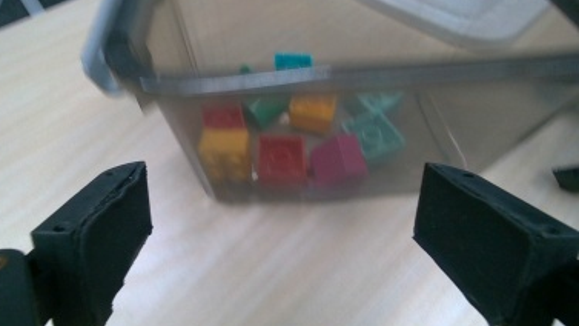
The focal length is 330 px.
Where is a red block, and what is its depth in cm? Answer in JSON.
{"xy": [281, 149], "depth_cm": 17.3}
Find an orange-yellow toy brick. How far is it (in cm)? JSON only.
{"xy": [314, 108], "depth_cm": 14.0}
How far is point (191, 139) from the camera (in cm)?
16.6
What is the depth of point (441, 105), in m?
0.14
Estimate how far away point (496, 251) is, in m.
0.07
